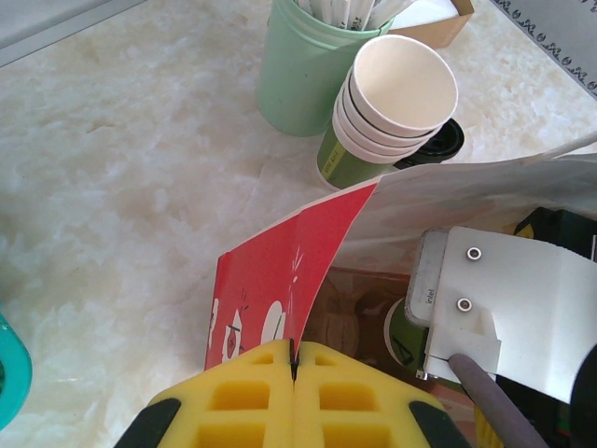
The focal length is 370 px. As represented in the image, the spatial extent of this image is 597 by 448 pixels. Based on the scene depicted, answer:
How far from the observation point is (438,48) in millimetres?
520

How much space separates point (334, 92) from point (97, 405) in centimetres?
35.5

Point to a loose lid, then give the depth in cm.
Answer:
(438,145), 41.9 cm

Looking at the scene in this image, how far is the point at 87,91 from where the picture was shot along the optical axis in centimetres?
39.4

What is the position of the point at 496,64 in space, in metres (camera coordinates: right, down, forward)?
(0.303, -0.241, 0.539)

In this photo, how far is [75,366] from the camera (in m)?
0.316

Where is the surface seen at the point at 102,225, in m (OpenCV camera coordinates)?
(-0.185, -0.002, 0.356)

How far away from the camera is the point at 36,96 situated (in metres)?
0.381

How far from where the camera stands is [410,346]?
249 millimetres

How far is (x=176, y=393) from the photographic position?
0.217 ft

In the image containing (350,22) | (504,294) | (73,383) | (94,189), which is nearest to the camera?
(504,294)

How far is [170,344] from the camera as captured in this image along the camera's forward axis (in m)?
0.337

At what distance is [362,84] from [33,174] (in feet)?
1.068

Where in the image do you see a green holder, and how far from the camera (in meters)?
[303,70], 0.335 meters

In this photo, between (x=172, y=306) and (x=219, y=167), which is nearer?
(x=172, y=306)

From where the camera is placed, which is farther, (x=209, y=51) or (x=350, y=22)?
(x=209, y=51)

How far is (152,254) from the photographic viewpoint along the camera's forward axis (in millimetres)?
358

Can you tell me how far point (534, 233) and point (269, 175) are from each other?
0.915 feet
